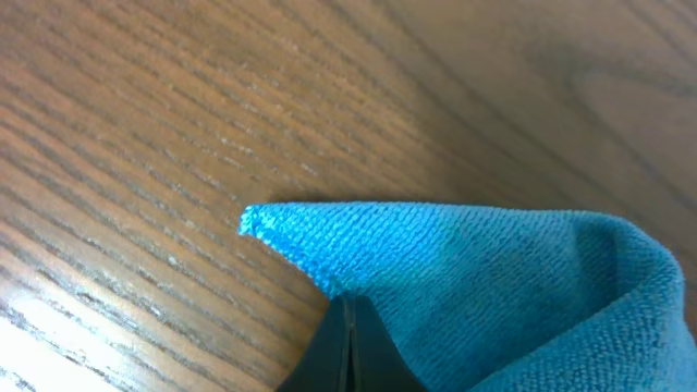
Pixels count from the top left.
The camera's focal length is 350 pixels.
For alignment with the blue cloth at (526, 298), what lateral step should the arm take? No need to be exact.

Looks like 59 millimeters right.

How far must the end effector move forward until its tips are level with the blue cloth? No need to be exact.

18 millimeters forward.

